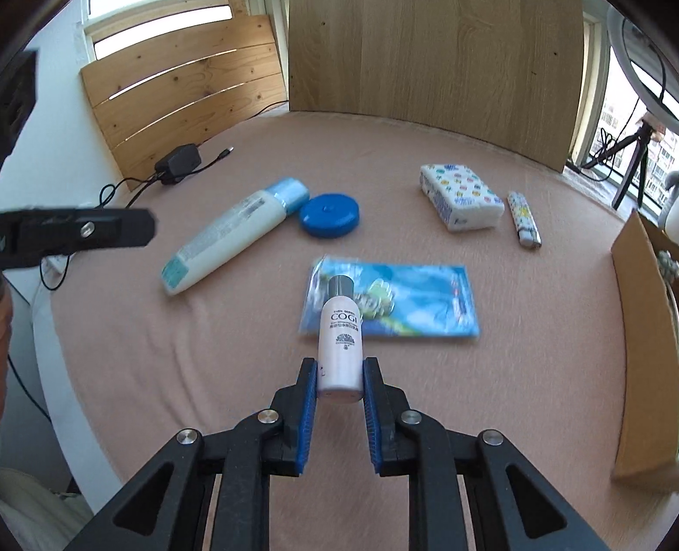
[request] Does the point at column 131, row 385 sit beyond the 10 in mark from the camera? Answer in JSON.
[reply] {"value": false}
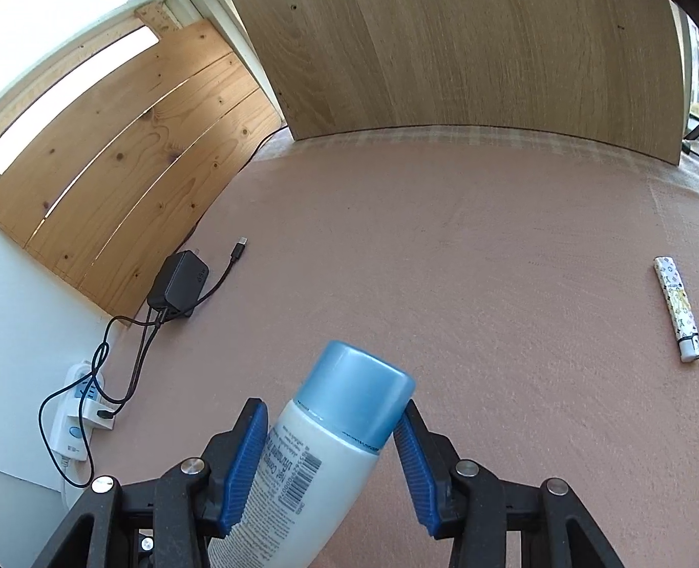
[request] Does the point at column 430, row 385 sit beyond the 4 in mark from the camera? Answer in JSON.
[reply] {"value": true}
